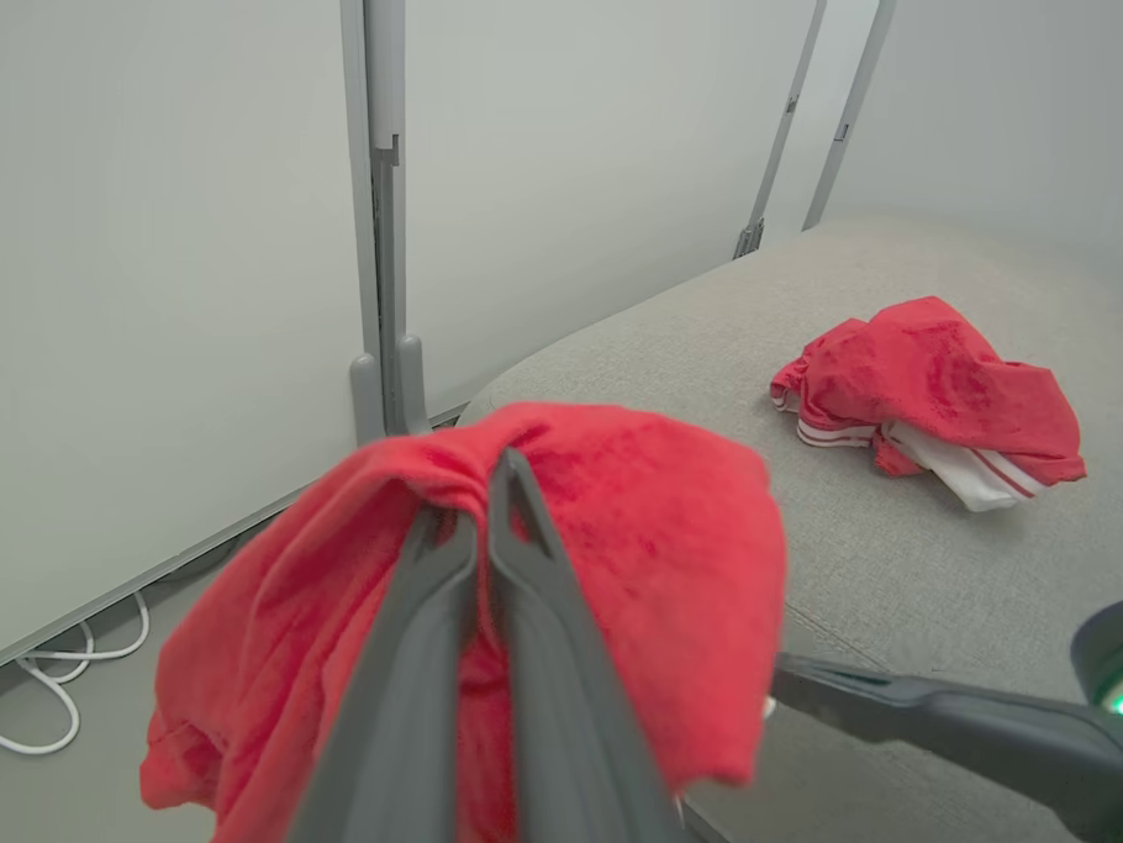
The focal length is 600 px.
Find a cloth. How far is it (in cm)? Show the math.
Position in the image: (900, 386)
Opposite edges: (910, 473), (969, 325)
Size in the image = √((969 − 910)² + (473 − 325)²) = 159 px
Physical size ≈ 11.3 cm
Distance = focal length × physical size / size in the image = 600 × 11.3 / 159 = 42.6 cm
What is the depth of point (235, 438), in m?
0.71
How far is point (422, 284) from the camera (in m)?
0.82
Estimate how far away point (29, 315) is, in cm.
49.6
